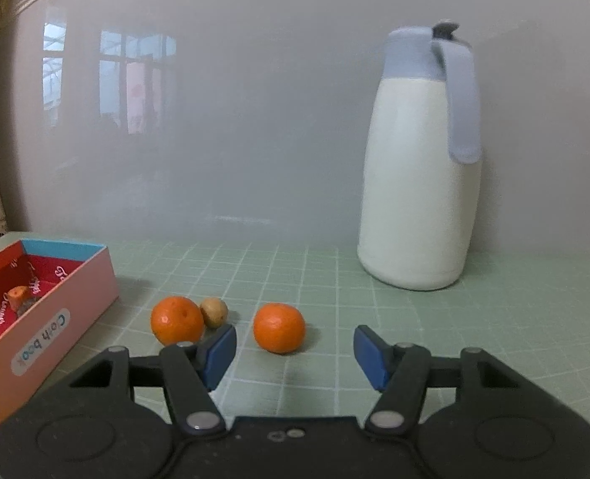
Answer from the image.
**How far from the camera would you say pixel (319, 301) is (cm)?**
28.8

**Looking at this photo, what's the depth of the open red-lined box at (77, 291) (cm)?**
21.7

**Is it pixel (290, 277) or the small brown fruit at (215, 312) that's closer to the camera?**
small brown fruit at (215, 312)

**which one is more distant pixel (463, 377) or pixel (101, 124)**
pixel (101, 124)

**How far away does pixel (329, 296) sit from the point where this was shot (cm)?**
29.6

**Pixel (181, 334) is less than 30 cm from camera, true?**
Yes.

